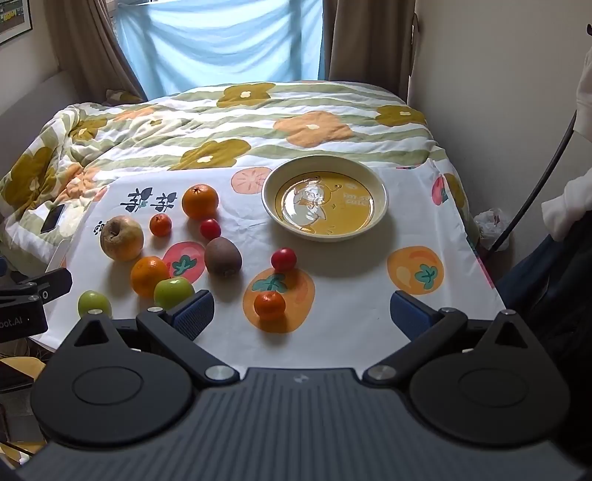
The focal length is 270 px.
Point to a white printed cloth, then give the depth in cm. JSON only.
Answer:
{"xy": [352, 281], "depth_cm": 35.8}

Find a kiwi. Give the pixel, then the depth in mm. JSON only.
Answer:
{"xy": [223, 256], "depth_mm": 348}

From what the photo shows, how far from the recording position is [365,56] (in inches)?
52.00

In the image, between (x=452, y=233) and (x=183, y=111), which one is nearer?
(x=452, y=233)

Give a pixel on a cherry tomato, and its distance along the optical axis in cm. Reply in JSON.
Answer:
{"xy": [284, 259], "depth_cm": 35.9}

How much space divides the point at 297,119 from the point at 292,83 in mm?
388

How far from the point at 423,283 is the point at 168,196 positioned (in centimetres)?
46.1

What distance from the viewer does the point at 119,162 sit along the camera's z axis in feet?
3.020

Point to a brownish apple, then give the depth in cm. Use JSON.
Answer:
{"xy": [121, 238], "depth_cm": 34.2}

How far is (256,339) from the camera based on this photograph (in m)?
0.306

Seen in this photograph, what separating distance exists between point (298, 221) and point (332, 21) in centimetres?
140.2

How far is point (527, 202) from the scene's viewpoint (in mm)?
487

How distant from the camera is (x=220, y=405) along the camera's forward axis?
0.045 meters

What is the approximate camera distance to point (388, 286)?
352mm

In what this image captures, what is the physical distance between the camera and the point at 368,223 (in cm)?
41.5

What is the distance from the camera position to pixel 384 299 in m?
0.338

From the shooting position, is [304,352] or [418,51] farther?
[418,51]

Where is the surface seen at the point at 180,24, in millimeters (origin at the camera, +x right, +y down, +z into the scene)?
(-718, -1229, 1220)

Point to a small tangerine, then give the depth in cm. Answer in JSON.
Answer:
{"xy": [269, 304], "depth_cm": 30.8}

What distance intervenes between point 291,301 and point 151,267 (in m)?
0.189

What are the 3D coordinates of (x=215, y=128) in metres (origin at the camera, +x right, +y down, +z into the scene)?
(-0.337, -0.400, 1.031)

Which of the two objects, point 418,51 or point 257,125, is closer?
point 257,125
